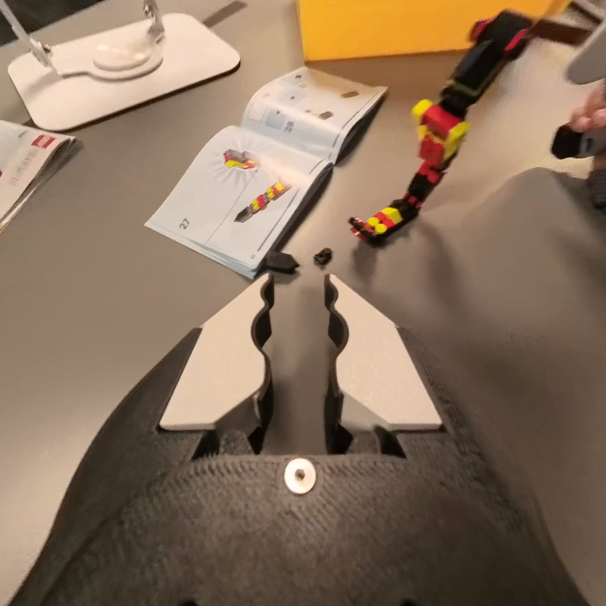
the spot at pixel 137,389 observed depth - 72 millimetres
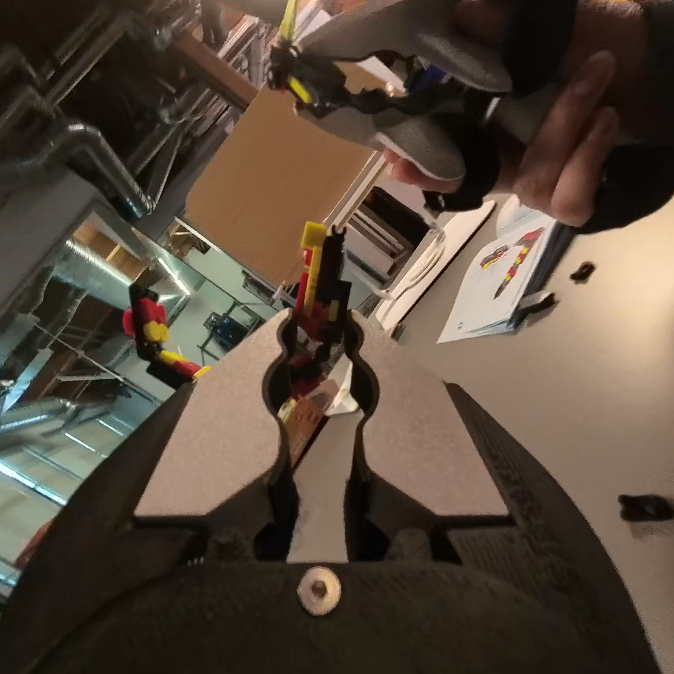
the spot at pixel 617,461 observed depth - 146 millimetres
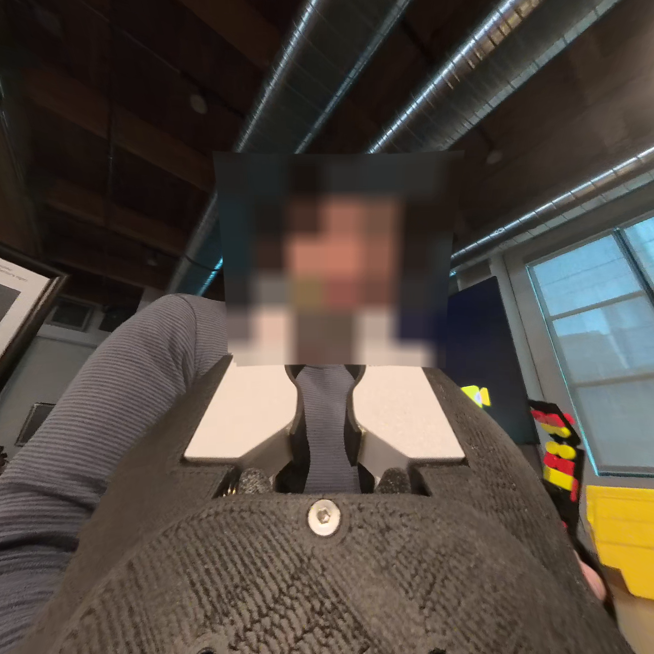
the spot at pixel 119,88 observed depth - 2213 millimetres
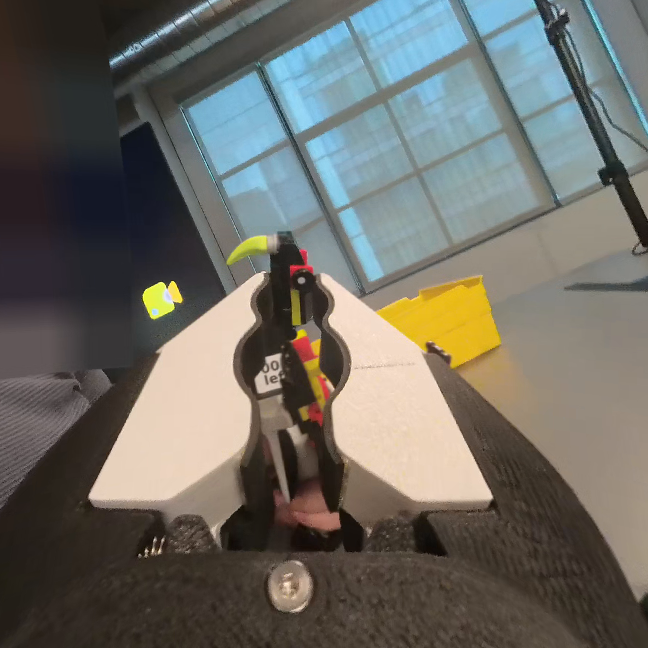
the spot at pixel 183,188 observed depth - 3020 millimetres
